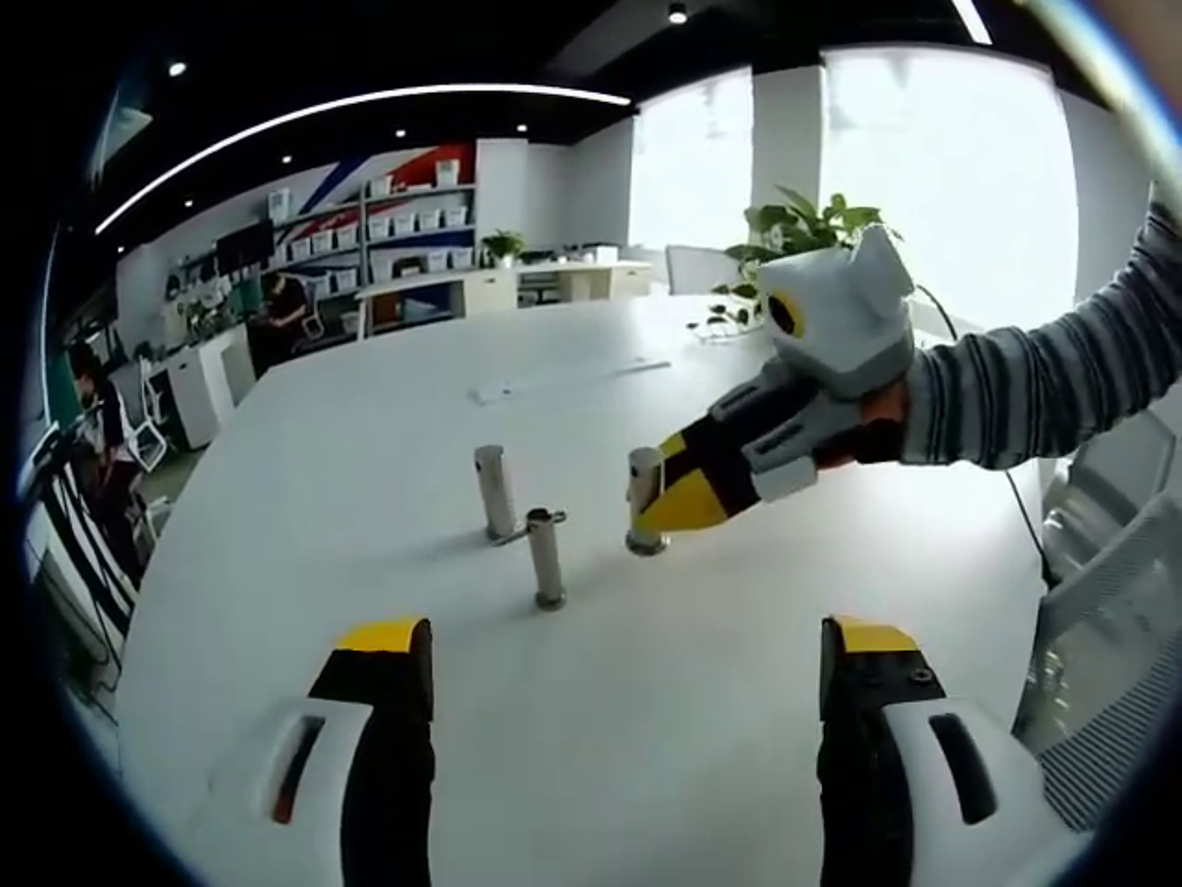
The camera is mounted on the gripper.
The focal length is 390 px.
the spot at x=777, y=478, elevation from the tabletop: 8.2cm
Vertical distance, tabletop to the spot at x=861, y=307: 16.9cm
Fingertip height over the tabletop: 7.4cm
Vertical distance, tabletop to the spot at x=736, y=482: 7.4cm
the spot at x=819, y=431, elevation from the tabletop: 10.6cm
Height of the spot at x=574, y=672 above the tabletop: 0.0cm
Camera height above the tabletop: 18.3cm
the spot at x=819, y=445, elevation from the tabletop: 9.9cm
